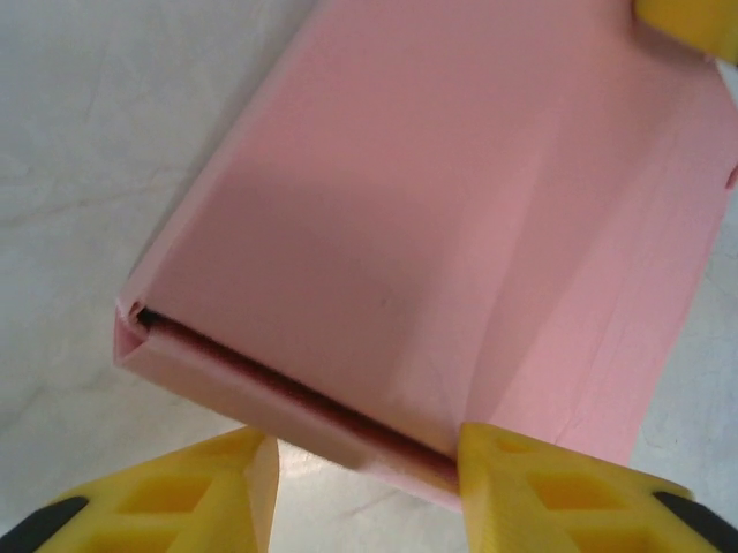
Query: Guess how far the surface at (441, 264) is from the lens. Say it as you would aloud.
Result: Ten centimetres
Query: Guess how far the surface at (148, 202) is from the lens. Say it as you would aloud.
Result: Ten centimetres
Query: Guess how far the surface at (301, 411) is from the lens. Say it as you would aloud.
Result: Eight centimetres
Query: Guess how far the box located at (438, 209) is from the lens. Say it as you would aloud.
Result: Ten centimetres
Query: Guess how far the surface at (81, 89) is from the lens. Say it as you would aloud.
Result: Nine centimetres
Query: Guess how far the surface at (241, 377) is from the lens. Say it as you would aloud.
Result: Eight centimetres
